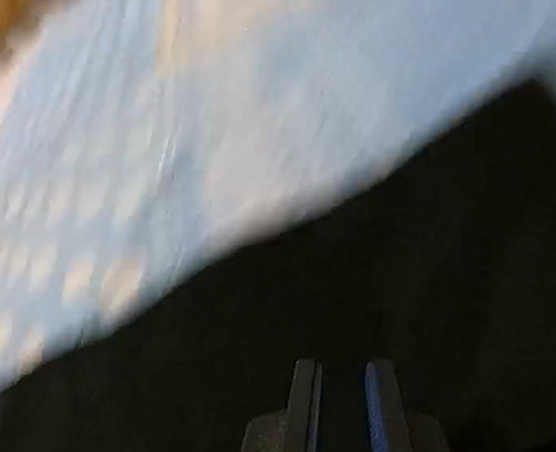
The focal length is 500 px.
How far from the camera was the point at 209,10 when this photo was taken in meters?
0.42

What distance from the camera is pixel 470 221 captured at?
0.503 ft

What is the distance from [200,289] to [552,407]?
0.469ft

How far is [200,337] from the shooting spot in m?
0.19

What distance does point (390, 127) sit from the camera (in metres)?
0.20

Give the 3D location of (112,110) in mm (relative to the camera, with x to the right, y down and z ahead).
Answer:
(-137, -94, 386)

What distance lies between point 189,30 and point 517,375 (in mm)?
388

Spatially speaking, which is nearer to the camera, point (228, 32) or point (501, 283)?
point (501, 283)

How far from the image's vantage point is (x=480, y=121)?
0.18 metres

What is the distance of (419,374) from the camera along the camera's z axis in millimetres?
135

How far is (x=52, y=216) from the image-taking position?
1.092ft

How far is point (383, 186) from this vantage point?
0.18m

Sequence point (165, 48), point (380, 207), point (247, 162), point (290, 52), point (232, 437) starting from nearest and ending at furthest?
point (232, 437) < point (380, 207) < point (247, 162) < point (290, 52) < point (165, 48)

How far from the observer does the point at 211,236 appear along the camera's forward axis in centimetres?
22.1

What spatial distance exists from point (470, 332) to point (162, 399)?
117mm

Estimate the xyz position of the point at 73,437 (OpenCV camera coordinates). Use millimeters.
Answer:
(-94, 92, 194)

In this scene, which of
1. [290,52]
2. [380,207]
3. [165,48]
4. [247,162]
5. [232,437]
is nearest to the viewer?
[232,437]

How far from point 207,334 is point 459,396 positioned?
10.0cm

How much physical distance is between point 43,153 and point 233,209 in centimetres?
30.1

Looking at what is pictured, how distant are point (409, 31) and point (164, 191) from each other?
0.15 meters

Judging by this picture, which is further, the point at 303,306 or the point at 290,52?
the point at 290,52

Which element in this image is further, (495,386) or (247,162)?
(247,162)

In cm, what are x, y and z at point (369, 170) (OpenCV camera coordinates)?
(3.6, -2.2, 19.4)
